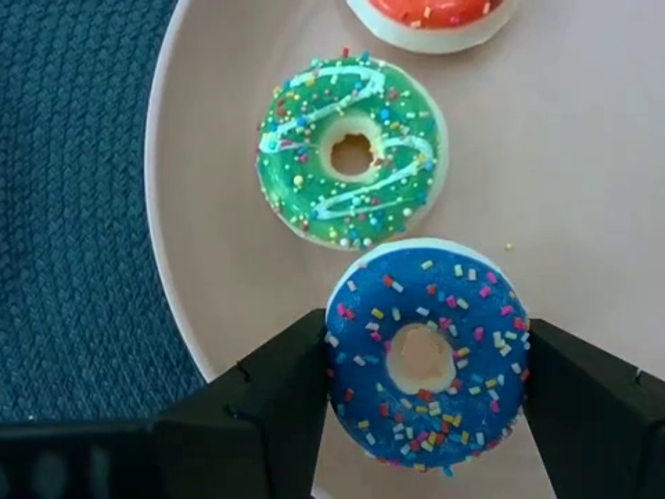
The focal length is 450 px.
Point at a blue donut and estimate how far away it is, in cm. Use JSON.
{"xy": [423, 355], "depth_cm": 9.1}
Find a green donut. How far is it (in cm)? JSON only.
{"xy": [352, 147], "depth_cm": 11.5}
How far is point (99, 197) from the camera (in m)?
0.133
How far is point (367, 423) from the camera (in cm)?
8.8
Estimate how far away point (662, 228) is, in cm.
12.4
